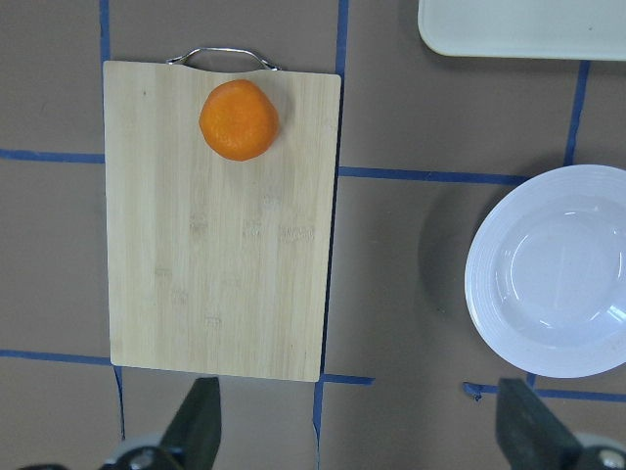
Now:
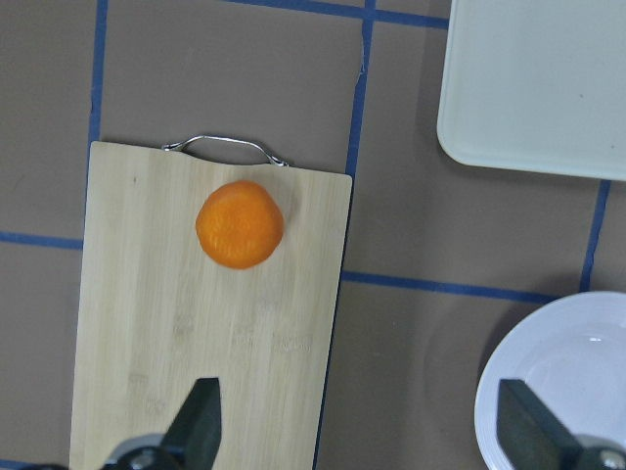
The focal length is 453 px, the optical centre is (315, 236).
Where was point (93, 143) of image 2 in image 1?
[105, 62]
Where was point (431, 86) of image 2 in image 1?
out of view
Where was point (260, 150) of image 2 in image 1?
[254, 57]
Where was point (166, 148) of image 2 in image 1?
[170, 62]
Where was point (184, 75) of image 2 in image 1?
out of view
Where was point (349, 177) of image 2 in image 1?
[338, 76]
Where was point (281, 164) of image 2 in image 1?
[274, 68]
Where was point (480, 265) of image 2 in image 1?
[466, 153]
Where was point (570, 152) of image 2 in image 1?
[548, 35]
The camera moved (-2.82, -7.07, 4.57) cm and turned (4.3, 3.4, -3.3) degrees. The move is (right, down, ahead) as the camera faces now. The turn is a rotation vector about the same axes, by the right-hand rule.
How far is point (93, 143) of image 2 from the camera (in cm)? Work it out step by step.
In image 1: (105, 62)
Lens distortion: small
With the camera's turn undone = (105, 62) rotated by (-4.3, -3.4, 3.3) degrees = (87, 83)
Shift in y = 83 − 143 = -60 px
Pixels from centre = 83 − 236 = -153 px
Depth = (focal length × move down − pixels from centre × move ahead) ÷ shift = (453 × (-7.07) − (-153) × 4.57) ÷ (-60) = (-3202.71 − (-699.21)) ÷ (-60) = -2503.5 ÷ (-60) = 41.7 cm
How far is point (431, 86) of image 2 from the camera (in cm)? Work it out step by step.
In image 1: out of view, so can't triangulate
Depth by eye ≈ 41.8 cm
